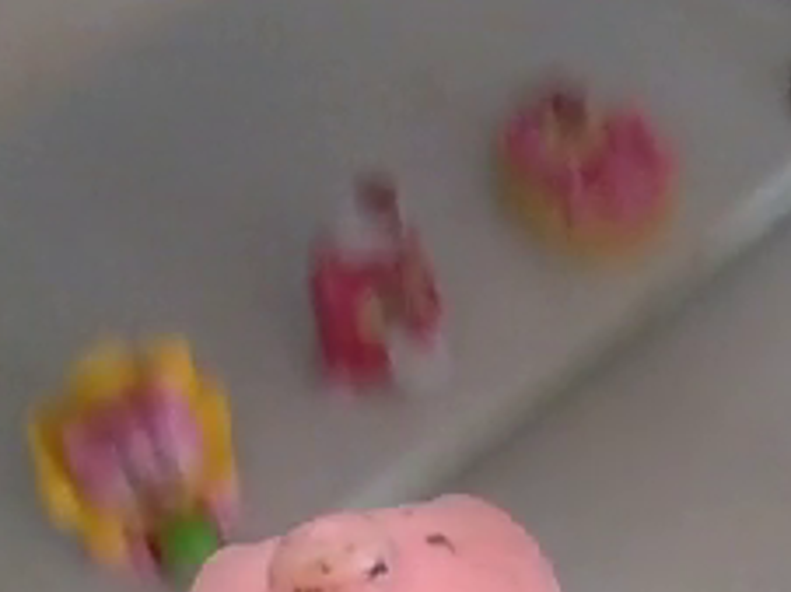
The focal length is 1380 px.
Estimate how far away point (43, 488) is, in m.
0.376
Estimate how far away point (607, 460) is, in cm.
49.3
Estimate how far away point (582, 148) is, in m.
0.439
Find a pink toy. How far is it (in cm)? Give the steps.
Location: (379, 313)
Edge pixels: (366, 180), (384, 383)
Size in pixels = sqrt((384 - 366)^2 + (383 - 180)^2) = 204 px
True size: about 6.3 cm
Depth = focal length * true size / size in pixels = 1380 * 6.3 / 204 = 42.6 cm
